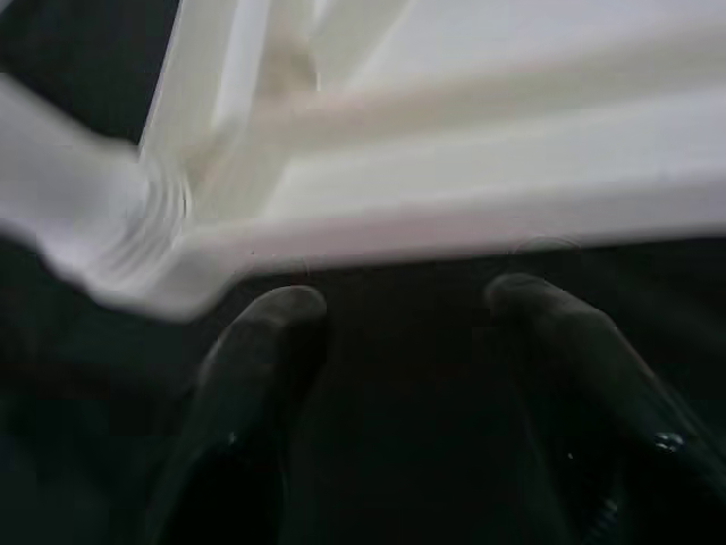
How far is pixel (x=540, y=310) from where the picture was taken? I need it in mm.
It's about 80 mm away.
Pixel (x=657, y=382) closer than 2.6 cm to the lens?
no
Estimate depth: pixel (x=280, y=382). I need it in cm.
I'd estimate 7 cm.
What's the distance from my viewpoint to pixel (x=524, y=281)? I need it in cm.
It's about 9 cm away.
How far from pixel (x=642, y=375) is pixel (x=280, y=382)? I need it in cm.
Somewhere around 5 cm.
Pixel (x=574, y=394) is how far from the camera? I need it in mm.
Maybe 66 mm.
